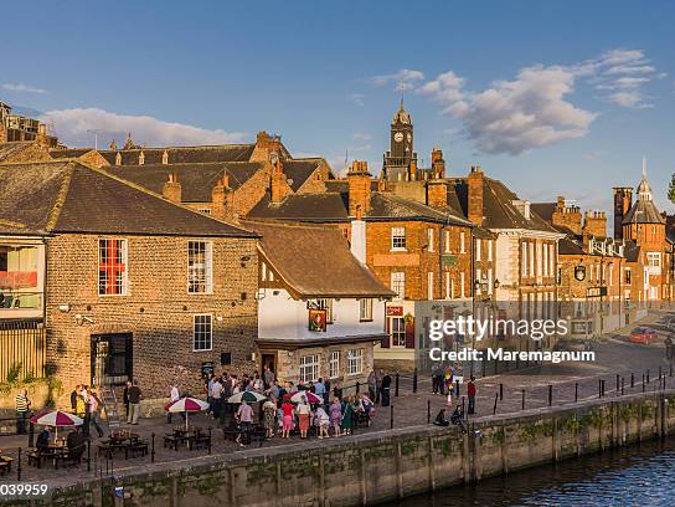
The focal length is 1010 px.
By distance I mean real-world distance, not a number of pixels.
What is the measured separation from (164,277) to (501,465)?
49.3ft

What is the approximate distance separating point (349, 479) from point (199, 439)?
5019 mm

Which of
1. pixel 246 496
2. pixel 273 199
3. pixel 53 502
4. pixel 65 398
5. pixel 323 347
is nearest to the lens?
pixel 53 502

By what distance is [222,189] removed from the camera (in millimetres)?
45452

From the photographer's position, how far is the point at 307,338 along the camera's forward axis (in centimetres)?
4436

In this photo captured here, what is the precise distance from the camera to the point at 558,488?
37337mm

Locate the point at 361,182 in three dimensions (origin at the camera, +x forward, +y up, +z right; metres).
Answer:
(59.52, 4.21, 1.43)

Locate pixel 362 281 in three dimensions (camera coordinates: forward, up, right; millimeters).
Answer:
(50366, -1393, 1270)

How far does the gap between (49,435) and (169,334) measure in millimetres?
10107

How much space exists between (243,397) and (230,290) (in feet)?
30.8

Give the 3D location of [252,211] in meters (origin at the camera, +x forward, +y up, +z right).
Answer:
(66.74, 2.75, -5.61)

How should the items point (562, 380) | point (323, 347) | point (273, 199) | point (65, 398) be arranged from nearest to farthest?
1. point (65, 398)
2. point (323, 347)
3. point (562, 380)
4. point (273, 199)

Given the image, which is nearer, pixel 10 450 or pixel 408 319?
pixel 10 450

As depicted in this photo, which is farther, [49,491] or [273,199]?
[273,199]

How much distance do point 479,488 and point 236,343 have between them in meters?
12.2

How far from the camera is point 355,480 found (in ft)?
107

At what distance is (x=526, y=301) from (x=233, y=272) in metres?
37.6

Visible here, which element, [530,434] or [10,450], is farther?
[530,434]

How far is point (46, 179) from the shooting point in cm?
3994

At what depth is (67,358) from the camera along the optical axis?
3687 centimetres

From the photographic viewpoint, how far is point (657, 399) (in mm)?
48588

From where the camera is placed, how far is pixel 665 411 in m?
49.1

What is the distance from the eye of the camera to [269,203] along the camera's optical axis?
217ft
